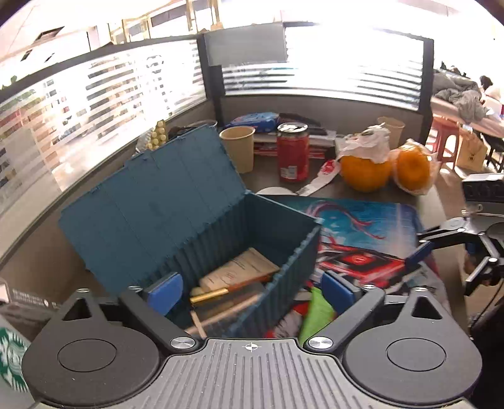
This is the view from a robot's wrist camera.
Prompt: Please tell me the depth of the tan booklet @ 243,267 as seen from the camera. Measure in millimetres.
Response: 298 millimetres.

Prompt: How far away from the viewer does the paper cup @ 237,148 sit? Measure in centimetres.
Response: 49.2 centimetres.

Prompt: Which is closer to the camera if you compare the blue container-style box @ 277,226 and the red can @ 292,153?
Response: The blue container-style box.

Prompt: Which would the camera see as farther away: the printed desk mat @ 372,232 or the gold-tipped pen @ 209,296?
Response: The printed desk mat.

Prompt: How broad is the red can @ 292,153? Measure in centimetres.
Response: 6.4 centimetres.

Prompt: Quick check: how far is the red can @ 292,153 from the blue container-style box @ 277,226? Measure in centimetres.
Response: 19.6 centimetres.

